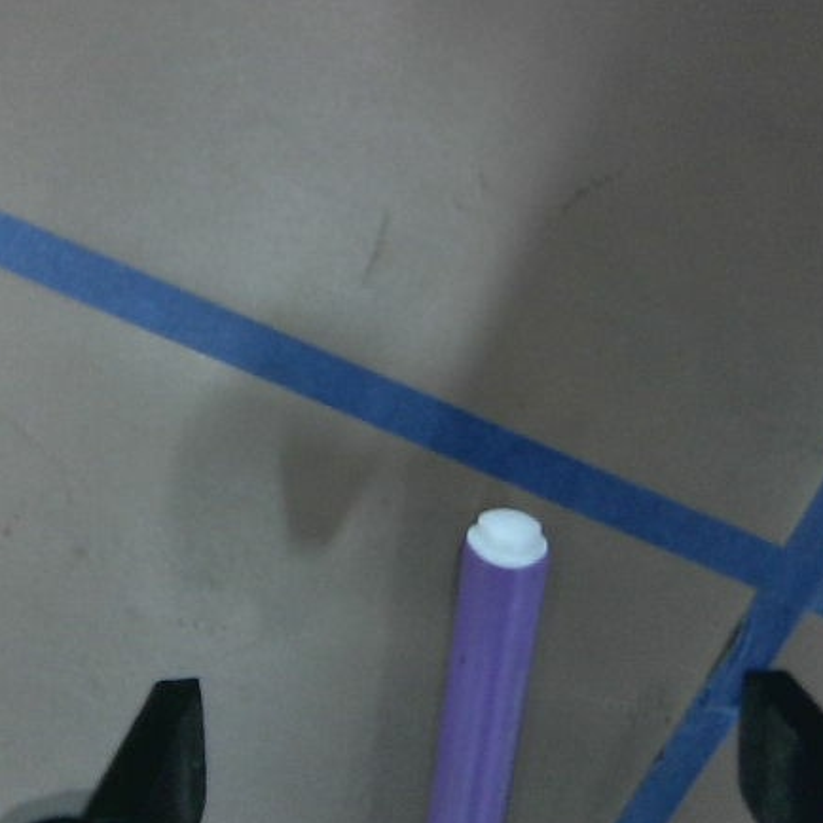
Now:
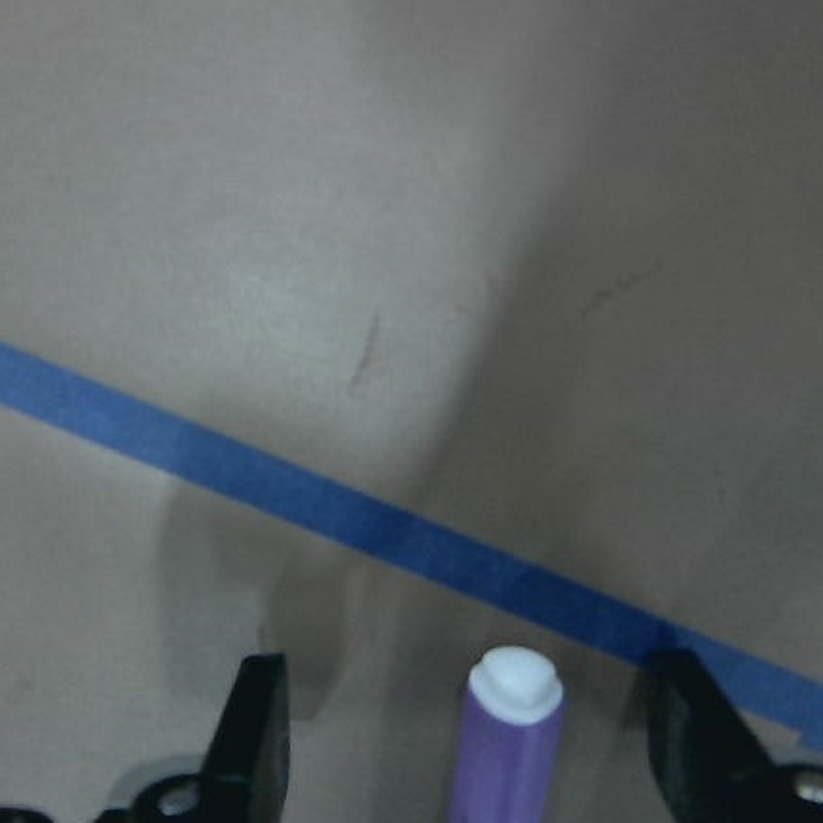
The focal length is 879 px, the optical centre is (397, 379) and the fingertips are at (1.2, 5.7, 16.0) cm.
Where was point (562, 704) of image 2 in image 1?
[547, 554]
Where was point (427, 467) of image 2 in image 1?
[430, 350]
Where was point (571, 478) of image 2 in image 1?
[555, 360]
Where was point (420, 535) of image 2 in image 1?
[421, 409]
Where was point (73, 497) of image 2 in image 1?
[125, 378]
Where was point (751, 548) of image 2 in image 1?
[710, 421]
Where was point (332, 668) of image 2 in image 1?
[349, 529]
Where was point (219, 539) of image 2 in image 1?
[250, 415]
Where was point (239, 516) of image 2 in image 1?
[267, 393]
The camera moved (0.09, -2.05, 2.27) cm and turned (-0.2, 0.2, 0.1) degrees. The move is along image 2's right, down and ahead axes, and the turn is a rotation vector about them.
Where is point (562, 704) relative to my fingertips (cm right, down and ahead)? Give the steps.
Same point in image 1: (547, 554)
Lens distortion: small
With the camera's turn undone = (547, 554) rotated by (0.2, -0.2, -0.1) degrees = (544, 550)
Parallax in y = 550 - 704 = -154 px
Pixels from centre = 550 - 379 = 171 px
Depth = (focal length * move down - pixels from centre * move ahead) / parallax = (879 * (-2.05) - 171 * 2.27) / (-154) = (-1801.95 - 388.17) / (-154) = -2190.12 / (-154) = 14.2 cm
Right of the camera = (x - centre x) * depth / focal length = (562 - 397) * 14.2 / 879 = 2.7 cm
Down from the camera = (y - centre y) * depth / focal length = (704 - 379) * 14.2 / 879 = 5.3 cm
Offset = (right, down, depth) - fingertips = (2.7, 5.3, 14.2) - (1.2, 5.7, 16.0) = (1.5, -0.4, -1.8) cm
Would closing now pinch that exact spot? yes
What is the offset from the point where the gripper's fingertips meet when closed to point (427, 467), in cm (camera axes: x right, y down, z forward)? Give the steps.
Same point in image 1: (430, 350)
Lens distortion: small
With the camera's turn undone = (430, 350) rotated by (0.2, -0.2, -0.1) degrees = (427, 347)
Parallax in y = 347 - 467 = -120 px
Pixels from centre = 347 - 379 = -32 px
Depth = (focal length * move down - pixels from centre * move ahead) / parallax = (879 * (-2.05) - (-32) * 2.27) / (-120) = (-1801.95 - (-72.64)) / (-120) = -1729.31 / (-120) = 14.4 cm
Right of the camera = (x - centre x) * depth / focal length = (427 - 397) * 14.4 / 879 = 0.5 cm
Down from the camera = (y - centre y) * depth / focal length = (467 - 379) * 14.4 / 879 = 1.4 cm
Offset = (right, down, depth) - fingertips = (0.5, 1.4, 14.4) - (1.2, 5.7, 16.0) = (-0.7, -4.3, -1.6) cm
Would closing now pinch that exact spot? no
